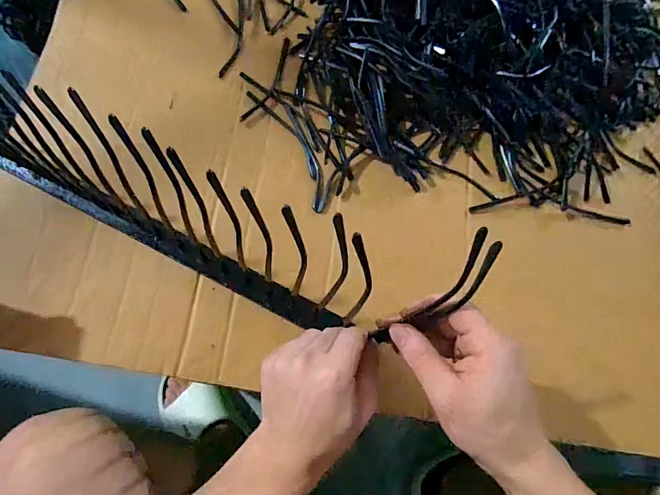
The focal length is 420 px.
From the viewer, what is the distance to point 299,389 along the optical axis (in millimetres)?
304

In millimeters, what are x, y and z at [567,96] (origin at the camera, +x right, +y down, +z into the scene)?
(252, -162, 465)

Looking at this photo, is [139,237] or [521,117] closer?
[139,237]

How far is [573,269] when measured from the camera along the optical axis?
1.437ft

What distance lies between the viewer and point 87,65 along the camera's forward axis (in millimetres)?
444

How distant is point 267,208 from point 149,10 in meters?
0.291

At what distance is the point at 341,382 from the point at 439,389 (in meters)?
0.066

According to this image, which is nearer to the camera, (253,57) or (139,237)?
(139,237)

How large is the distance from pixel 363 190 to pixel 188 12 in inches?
12.07

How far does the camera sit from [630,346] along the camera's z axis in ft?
1.391

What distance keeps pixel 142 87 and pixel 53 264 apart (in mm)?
214

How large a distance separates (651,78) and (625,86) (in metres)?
0.037

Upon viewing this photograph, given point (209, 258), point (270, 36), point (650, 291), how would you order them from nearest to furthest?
point (209, 258)
point (650, 291)
point (270, 36)

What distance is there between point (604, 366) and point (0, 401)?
0.679m

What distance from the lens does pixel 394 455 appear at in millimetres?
720

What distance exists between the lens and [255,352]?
1.285 ft

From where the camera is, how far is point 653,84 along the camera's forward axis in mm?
493

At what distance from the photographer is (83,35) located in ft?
1.502

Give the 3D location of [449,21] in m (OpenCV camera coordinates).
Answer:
(0.128, -0.245, 0.459)

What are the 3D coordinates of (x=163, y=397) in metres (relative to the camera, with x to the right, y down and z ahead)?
(-0.276, 0.246, 0.677)

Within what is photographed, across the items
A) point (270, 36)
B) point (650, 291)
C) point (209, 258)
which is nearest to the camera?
point (209, 258)

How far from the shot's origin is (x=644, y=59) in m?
0.490

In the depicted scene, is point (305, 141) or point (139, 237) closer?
point (139, 237)
